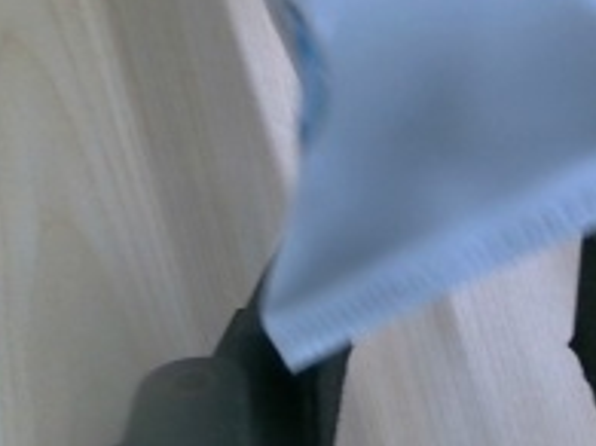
### How far is the point at (154, 175) located from the point at (13, 80)?
1) 19 millimetres
2) 38 millimetres
2

### distance the point at (142, 157) and the point at (264, 212)
1) 30 millimetres
2) 55 millimetres
3) 16 millimetres
4) 9 millimetres
1

### How far is the point at (151, 239) located from the point at (221, 184)?
20 millimetres.

### Quick one: depth of the point at (47, 380)?
1) 150 millimetres
2) 262 millimetres
3) 86 millimetres
4) 458 millimetres
1

### I'd like the distance from the camera to the point at (264, 212).
1) 74 millimetres
2) 697 millimetres
3) 156 millimetres
4) 330 millimetres
3

### How much distance separates the camera from the point at (221, 184)?
1) 157 millimetres
2) 273 millimetres
1

